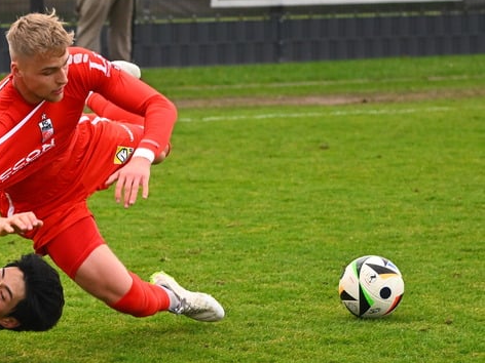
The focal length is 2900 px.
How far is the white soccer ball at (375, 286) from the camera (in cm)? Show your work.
Endpoints: (337, 286), (404, 286)
Actual size ≈ 31.1 cm
Apparent size = 404 - 337 = 67 px
Distance = focal length × actual size / apparent size = 2900 × 31.1 / 67 = 1346.1 cm
